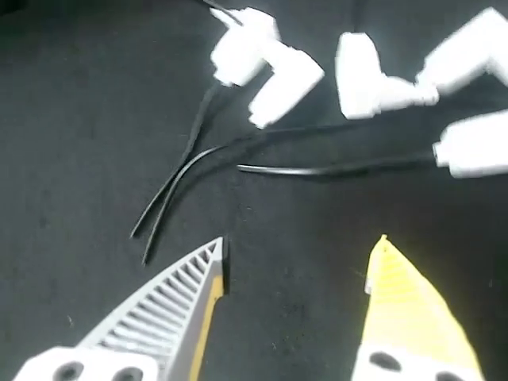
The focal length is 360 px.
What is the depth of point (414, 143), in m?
0.24
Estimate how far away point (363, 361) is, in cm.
7.2
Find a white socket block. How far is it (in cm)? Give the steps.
Position in the image: (476, 146)
Edge pixels: (468, 118), (477, 177)
Apparent span = √((477 − 468)² + (177 − 118)²) = 60 px
Actual span ≈ 3.7 cm
Distance = focal length × actual span ÷ apparent span = 360 × 3.7 ÷ 60 = 22.2 cm
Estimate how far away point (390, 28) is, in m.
0.27
